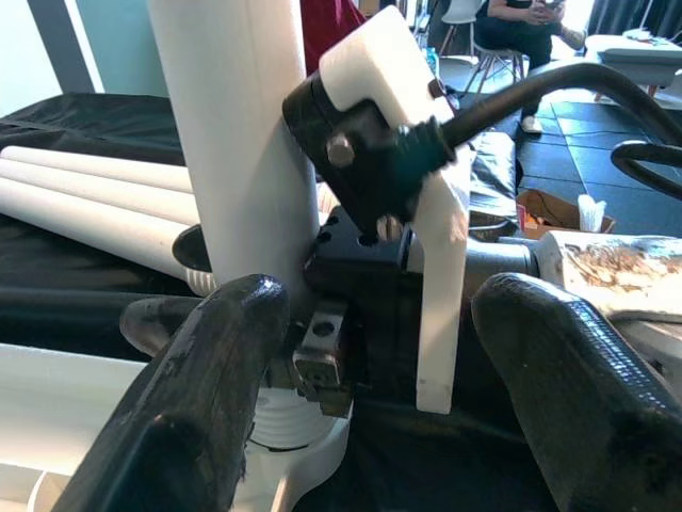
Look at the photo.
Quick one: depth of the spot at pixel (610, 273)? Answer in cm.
11.4 centimeters.
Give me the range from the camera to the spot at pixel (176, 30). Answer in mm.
Roughly 99 millimeters.
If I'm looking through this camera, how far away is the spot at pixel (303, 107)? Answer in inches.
Approximately 3.9 inches.
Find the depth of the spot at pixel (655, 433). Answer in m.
The camera is 0.055 meters from the spot at pixel (655, 433).
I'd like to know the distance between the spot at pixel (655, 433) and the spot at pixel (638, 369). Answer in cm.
0.9 centimeters or so.
